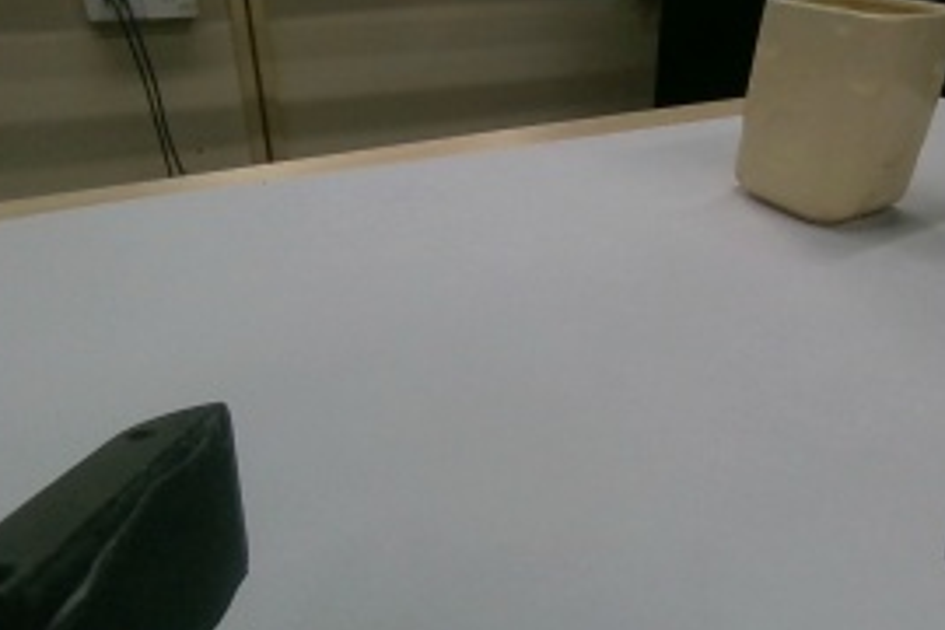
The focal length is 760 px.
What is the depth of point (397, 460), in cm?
24.9
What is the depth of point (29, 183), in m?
1.292
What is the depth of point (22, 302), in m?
0.324
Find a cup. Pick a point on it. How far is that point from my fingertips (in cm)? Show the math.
Where the fingertips would meet: pixel (587, 432), depth ≈ 11.4 cm
Cup: pixel (852, 54), depth ≈ 37.1 cm
Ahead = object depth - fingertip depth = 37.1 - 11.4 = 25.7 cm
Right of the fingertips ≈ 15.2 cm
Down from the fingertips ≈ -16.9 cm
Distance = sqrt(ahead^2 + right^2 + down^2) = sqrt(25.7^2 + 15.2^2 + (-16.9)^2) = 34.3 cm
